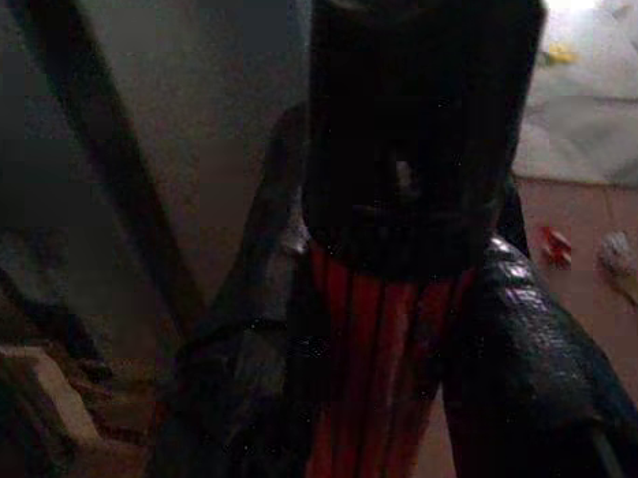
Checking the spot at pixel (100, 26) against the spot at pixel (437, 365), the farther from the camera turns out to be the spot at pixel (100, 26).
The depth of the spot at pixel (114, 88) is 469 millimeters.
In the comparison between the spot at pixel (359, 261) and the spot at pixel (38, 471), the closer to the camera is the spot at pixel (359, 261).
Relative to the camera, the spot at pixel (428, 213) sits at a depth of 58 millimeters.
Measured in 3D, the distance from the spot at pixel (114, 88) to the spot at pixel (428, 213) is 467 millimeters.
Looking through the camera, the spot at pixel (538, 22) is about 59 millimeters away.
